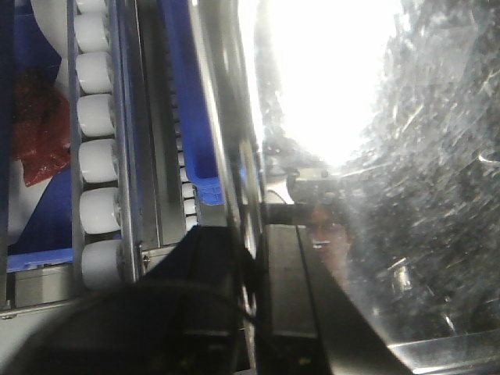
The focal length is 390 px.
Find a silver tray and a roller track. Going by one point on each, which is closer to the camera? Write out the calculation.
Silver tray: at (423, 156), depth ~ 13.3 cm
Roller track: at (97, 156), depth ~ 25.5 cm
Depths: 13.3 < 25.5
Answer: silver tray
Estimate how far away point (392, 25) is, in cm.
11.4
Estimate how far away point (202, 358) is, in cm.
7.3
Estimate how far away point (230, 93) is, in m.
0.107
